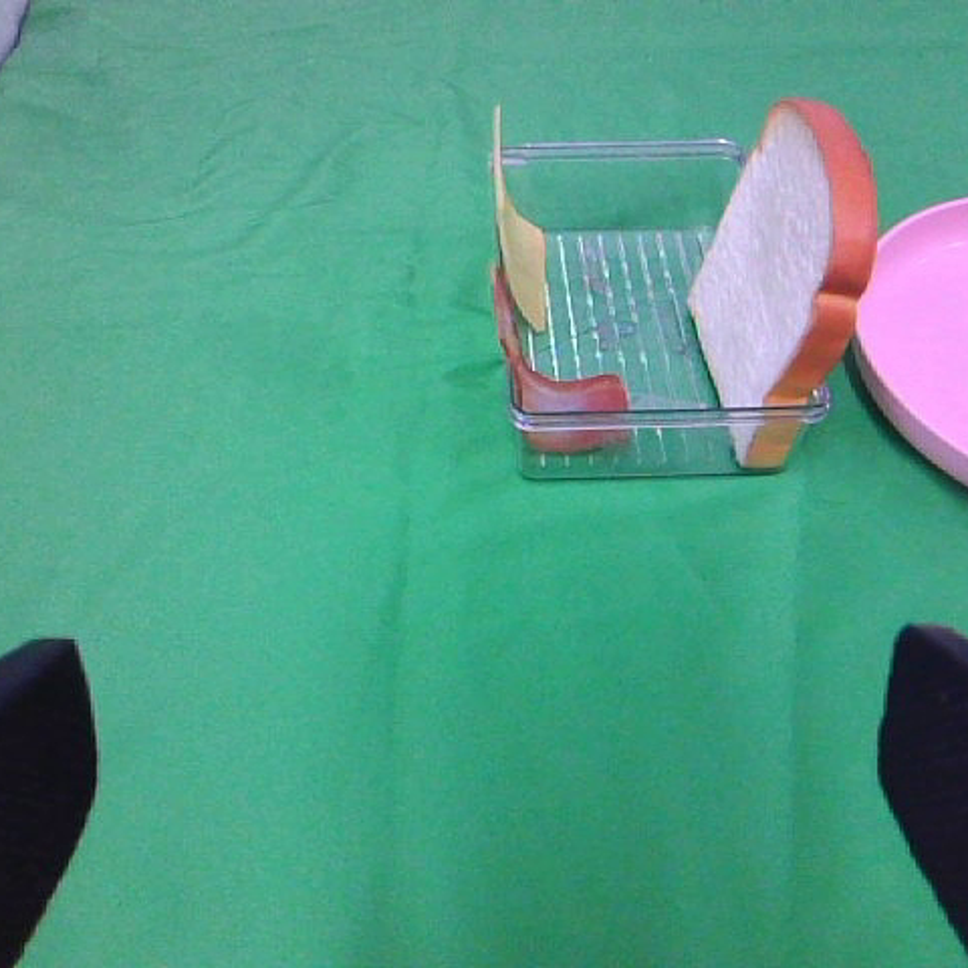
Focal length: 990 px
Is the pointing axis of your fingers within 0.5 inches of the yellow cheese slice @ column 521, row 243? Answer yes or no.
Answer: No.
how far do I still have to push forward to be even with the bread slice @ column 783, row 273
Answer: Something like 11.8 inches.
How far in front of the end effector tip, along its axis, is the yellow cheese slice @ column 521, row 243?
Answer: The yellow cheese slice @ column 521, row 243: 16.1 inches.
